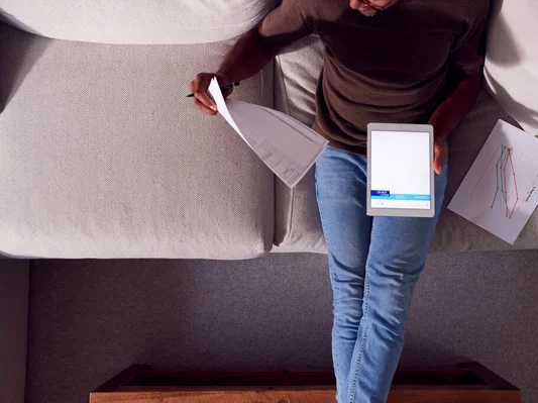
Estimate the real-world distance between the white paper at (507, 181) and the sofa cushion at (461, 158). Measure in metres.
0.14
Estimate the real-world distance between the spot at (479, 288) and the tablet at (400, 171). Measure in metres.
0.75
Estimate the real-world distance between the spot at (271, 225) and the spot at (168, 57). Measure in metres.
0.57
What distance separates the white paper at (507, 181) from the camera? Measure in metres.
1.62
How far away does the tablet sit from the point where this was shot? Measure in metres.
1.44
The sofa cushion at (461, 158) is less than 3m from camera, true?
yes
